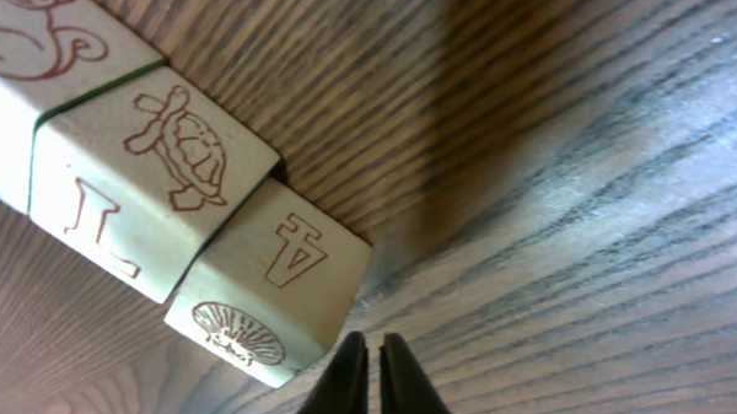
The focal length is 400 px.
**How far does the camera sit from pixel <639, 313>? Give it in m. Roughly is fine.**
0.09 m

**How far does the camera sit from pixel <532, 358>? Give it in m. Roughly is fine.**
0.11 m

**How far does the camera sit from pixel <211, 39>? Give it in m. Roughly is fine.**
0.08 m

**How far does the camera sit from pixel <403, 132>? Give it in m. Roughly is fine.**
0.08 m

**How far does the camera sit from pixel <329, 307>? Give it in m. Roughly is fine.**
0.08 m

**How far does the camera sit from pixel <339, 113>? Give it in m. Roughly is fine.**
0.08 m

